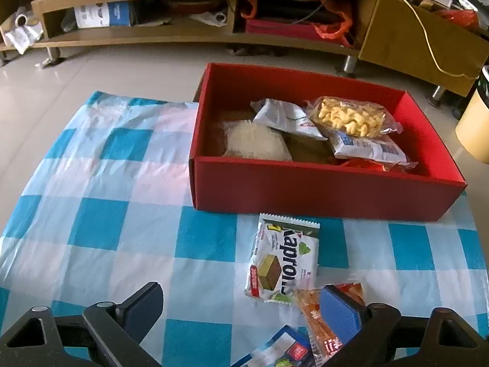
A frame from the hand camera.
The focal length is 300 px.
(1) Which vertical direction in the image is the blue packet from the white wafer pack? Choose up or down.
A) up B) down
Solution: B
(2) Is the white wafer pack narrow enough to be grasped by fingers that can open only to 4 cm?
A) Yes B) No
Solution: B
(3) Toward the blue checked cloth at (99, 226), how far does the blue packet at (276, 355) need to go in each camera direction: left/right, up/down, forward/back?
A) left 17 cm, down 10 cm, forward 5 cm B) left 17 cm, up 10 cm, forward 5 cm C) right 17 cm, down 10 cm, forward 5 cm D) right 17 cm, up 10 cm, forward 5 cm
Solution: B
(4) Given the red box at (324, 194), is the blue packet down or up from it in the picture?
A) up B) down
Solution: B
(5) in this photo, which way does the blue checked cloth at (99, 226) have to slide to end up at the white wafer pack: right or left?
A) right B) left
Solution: A
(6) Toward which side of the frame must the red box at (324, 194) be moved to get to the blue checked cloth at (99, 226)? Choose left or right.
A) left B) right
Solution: A
